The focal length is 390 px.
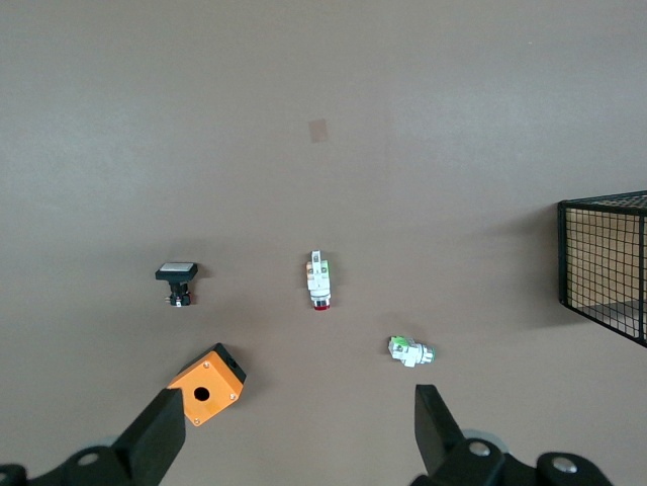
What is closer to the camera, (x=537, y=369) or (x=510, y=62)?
(x=510, y=62)

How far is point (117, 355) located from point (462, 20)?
69.1 cm

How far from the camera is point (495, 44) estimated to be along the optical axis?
52.7 cm

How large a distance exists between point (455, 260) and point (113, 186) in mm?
503

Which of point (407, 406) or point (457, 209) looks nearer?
point (457, 209)

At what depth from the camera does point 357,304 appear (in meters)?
0.586

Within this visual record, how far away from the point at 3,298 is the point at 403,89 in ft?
2.150

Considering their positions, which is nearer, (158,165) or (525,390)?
(158,165)

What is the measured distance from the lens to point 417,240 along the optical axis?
22.47 inches

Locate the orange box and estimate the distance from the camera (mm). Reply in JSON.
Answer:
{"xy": [207, 383], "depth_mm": 537}

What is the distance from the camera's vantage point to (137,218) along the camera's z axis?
0.561 metres

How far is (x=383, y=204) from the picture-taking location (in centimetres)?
56.1

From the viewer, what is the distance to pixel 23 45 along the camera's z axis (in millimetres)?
519

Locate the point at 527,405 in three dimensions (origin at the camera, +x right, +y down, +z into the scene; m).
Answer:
(0.318, 0.251, 0.617)

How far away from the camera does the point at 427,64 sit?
0.530 m

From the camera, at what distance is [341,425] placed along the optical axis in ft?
2.031

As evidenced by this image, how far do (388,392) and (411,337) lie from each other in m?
0.096

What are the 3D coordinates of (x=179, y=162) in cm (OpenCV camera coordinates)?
(-20.7, -11.9, 54.8)
